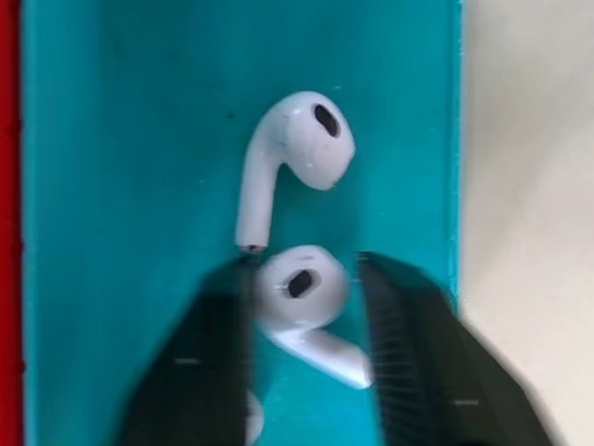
The blue tray @ [121, 63] has a depth from the camera of 11 centimetres.
Comparing how far the spot at [38, 31] and the spot at [269, 375] are from the camera, the farther is the spot at [269, 375].
The distance from the camera to the spot at [272, 118] is 11 centimetres.
The real-world distance between the spot at [10, 307] and the blue tray @ [121, 63] is approximately 6 centimetres.
The distance from the camera to the spot at [167, 83] is 11 centimetres.
The spot at [2, 27] lies at roughly 8 centimetres from the camera.
